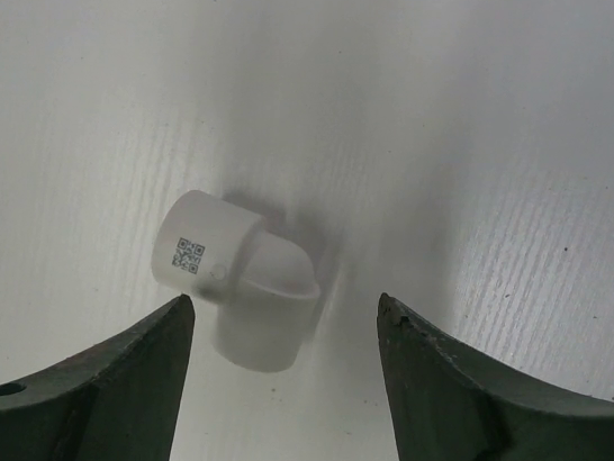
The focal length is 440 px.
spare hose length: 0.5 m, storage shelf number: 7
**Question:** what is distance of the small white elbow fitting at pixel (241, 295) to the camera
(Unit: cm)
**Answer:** Roughly 14.4 cm.

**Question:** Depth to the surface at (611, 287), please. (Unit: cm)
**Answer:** About 15.2 cm.

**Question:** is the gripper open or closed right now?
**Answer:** it's open

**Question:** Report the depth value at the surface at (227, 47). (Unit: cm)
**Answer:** Roughly 17.2 cm.

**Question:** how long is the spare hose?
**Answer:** 0.5 m

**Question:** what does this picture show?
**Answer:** a pale grey elbow-shaped pipe fitting with a small square code on it lies on a plain light surface, with two dark gripper fingers at the bottom edge.

